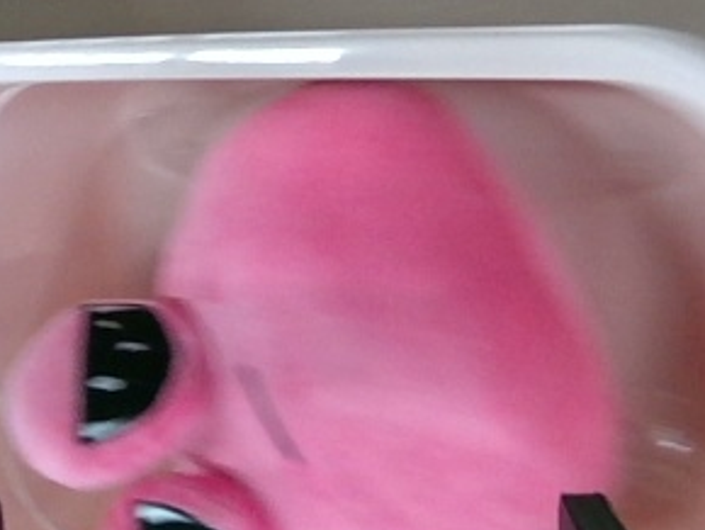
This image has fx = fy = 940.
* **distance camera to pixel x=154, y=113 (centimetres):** 44.2
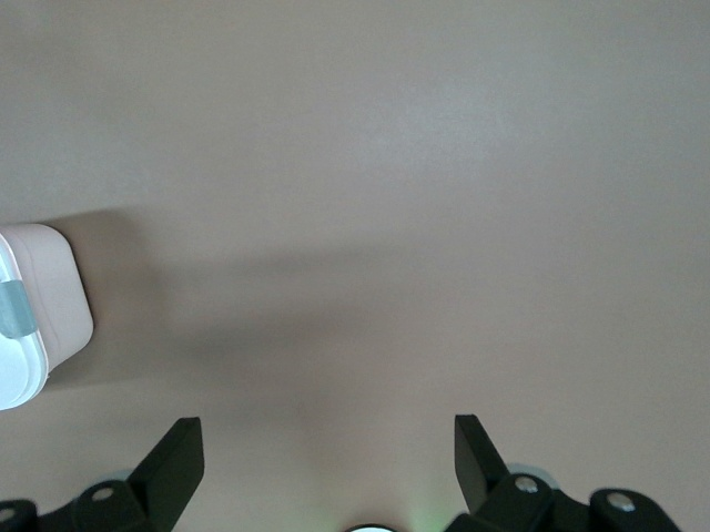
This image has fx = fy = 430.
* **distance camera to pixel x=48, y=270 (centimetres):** 54.7
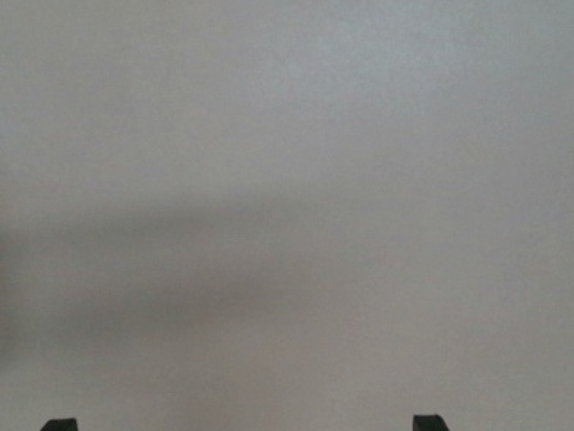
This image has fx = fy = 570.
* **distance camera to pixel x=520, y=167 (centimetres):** 59.3
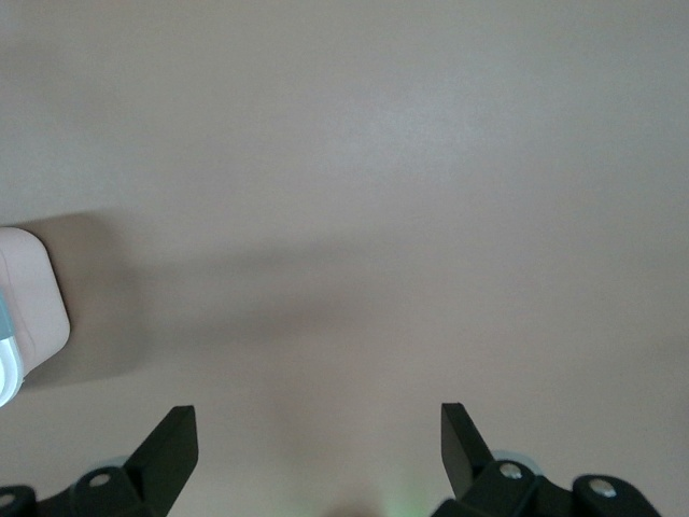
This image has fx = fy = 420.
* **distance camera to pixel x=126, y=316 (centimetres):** 63.4
